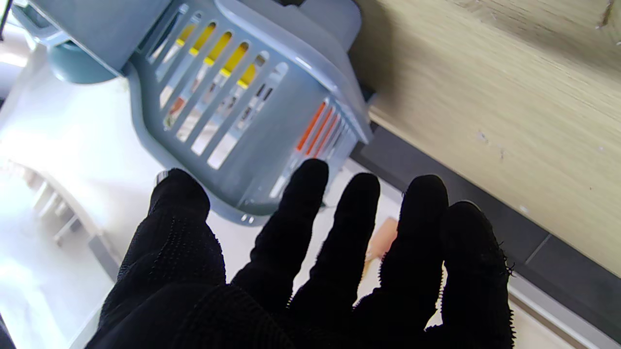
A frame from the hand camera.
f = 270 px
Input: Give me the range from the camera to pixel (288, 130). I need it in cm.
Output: I'd estimate 21 cm.
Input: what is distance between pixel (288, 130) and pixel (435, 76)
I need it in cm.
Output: It's about 14 cm.
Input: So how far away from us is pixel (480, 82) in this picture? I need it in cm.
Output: Roughly 20 cm from the viewpoint.
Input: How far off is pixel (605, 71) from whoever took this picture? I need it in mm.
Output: 125 mm.
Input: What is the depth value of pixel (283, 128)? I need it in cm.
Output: Pixel (283, 128) sits about 21 cm away.
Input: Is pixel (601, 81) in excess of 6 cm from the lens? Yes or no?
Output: yes
